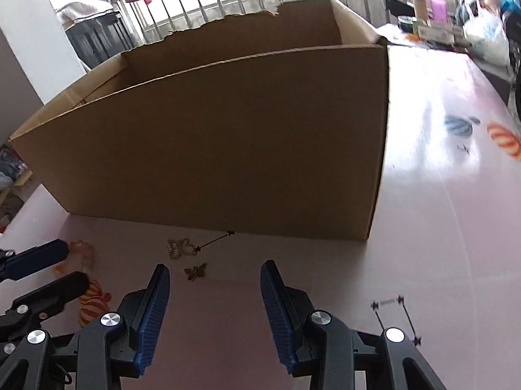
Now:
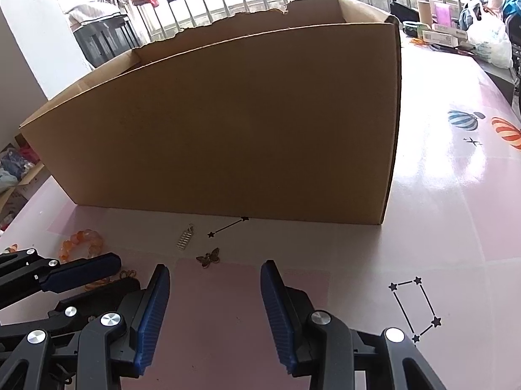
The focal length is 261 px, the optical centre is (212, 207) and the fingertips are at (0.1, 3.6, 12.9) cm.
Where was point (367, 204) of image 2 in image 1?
[353, 220]
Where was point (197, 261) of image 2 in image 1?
[184, 273]
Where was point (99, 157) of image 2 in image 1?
[89, 172]
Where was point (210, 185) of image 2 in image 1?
[196, 202]
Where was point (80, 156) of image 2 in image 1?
[71, 170]
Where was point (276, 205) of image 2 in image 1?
[262, 221]
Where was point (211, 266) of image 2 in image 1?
[196, 280]
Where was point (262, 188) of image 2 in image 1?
[248, 206]
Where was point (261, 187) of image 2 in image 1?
[246, 205]
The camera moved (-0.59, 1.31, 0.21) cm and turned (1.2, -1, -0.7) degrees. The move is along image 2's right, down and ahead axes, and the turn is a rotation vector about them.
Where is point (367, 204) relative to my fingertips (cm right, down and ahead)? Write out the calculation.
Same point in image 1: (353, 220)
Lens distortion: too large to triangulate
Depth by eye: about 12.4 cm
Right of the camera: about 8.4 cm
Down from the camera: about -0.2 cm
From the fingertips = (right, down, depth) - fingertips = (8.4, -0.2, 12.4) - (0.1, 3.6, 12.9) = (8.3, -3.8, -0.5) cm
Between the fingers? no
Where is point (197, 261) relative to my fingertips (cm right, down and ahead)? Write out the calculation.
Same point in image 1: (184, 273)
Lens distortion: too large to triangulate
Depth by eye: about 16.3 cm
Right of the camera = (x - centre x) * depth / focal length = (197 - 212) * 16.3 / 261 = -0.9 cm
Down from the camera = (y - centre y) * depth / focal length = (261 - 207) * 16.3 / 261 = 3.4 cm
From the fingertips = (right, down, depth) - fingertips = (-0.9, 3.4, 16.3) - (0.1, 3.6, 12.9) = (-1.0, -0.2, 3.4) cm
Between the fingers? no
